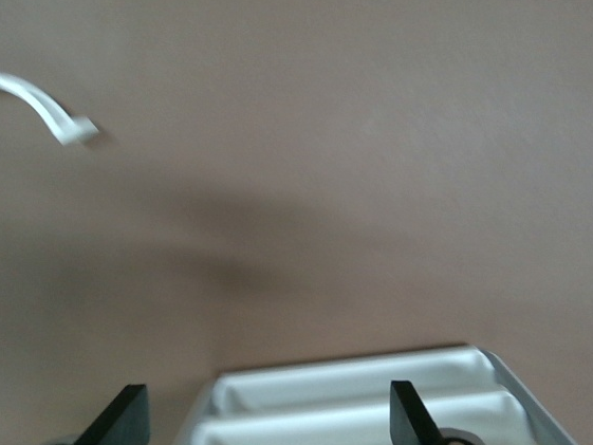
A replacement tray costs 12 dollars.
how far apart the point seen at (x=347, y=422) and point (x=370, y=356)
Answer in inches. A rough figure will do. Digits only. 3
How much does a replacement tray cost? 12 dollars
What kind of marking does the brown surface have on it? It is plain, with only soft, blurry shadows on it.
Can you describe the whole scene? Most of the view is a plain brownish surface with soft, blurry shadows across it. A pale, ridged, tray-like object sits at the bottom, and part of a curved white object comes in from the left edge. Two dark gripper fingers reach up from the bottom of the picture.
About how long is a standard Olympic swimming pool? 50 metres
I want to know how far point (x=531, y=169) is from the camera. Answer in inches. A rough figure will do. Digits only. 14
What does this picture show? It shows a plain brownish surface with a pale ridged object at the bottom, a curved white piece at the left edge, and two dark gripper fingers.
